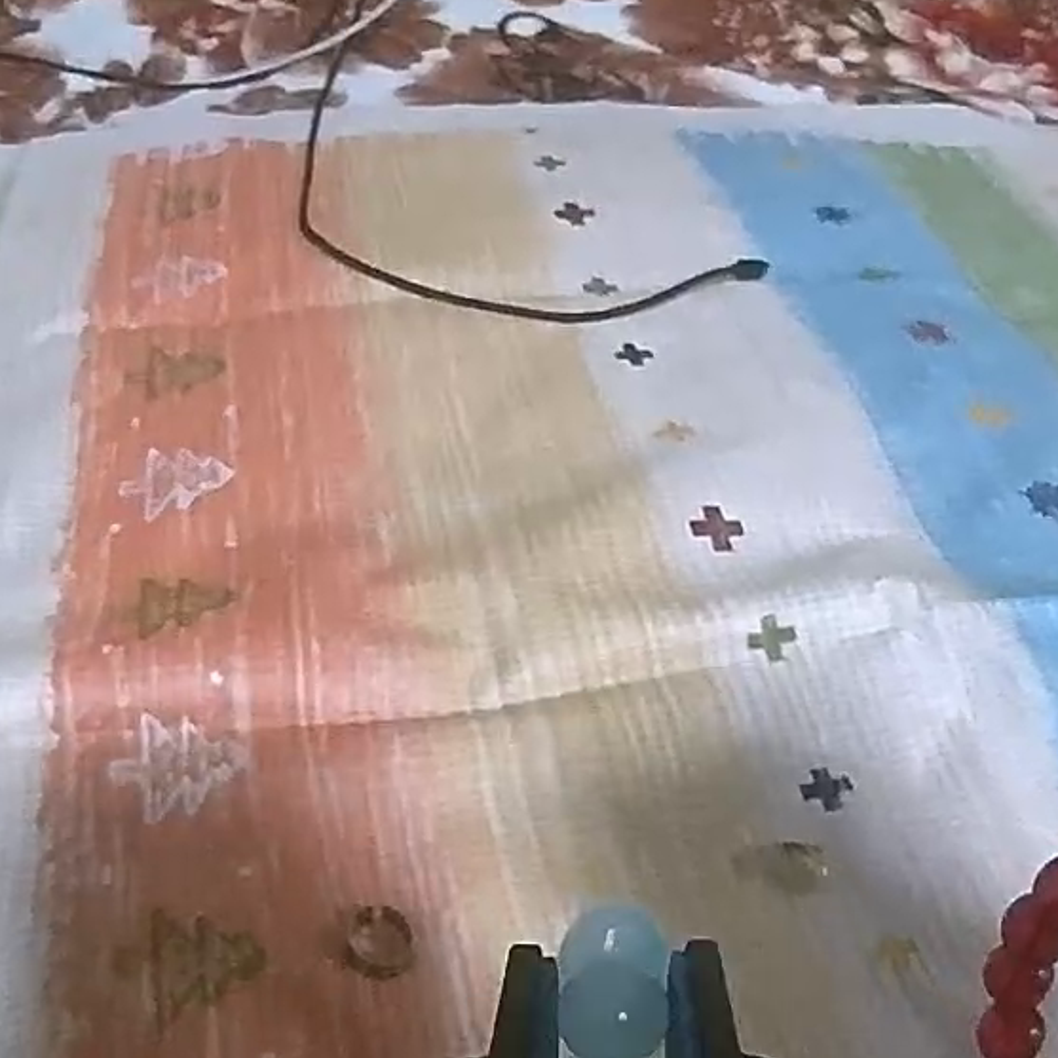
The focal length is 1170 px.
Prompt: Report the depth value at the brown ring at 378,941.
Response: 30.2 cm

